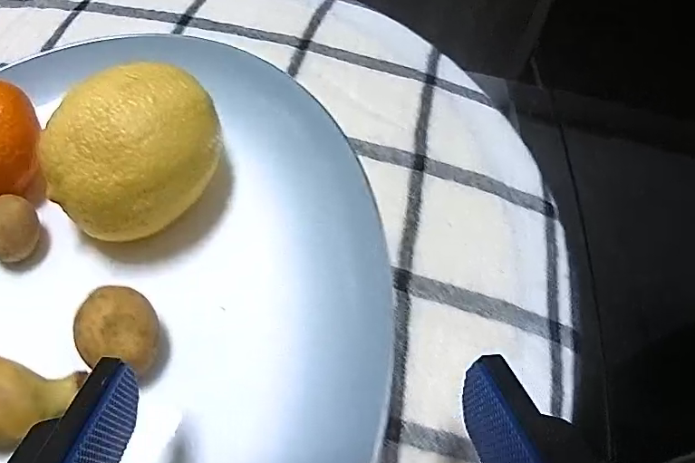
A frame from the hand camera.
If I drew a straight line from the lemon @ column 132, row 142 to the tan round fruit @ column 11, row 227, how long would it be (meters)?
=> Approximately 0.057 meters
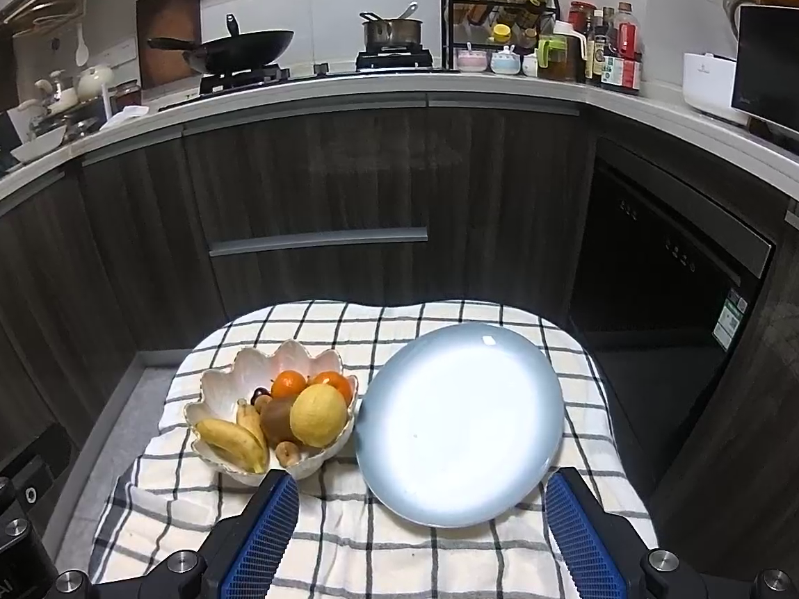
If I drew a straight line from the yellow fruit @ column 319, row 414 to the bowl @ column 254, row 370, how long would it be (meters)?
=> Approximately 0.165 meters
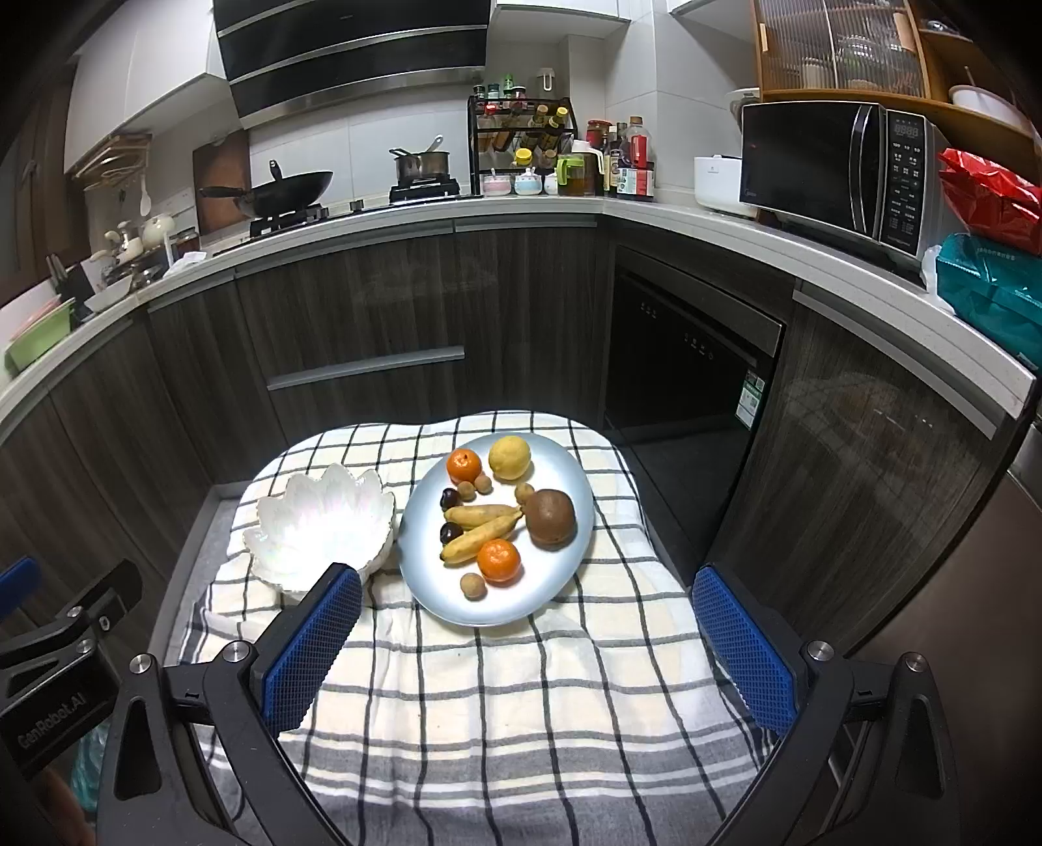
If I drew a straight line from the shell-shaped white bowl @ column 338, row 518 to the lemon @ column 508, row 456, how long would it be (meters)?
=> Approximately 0.243 meters
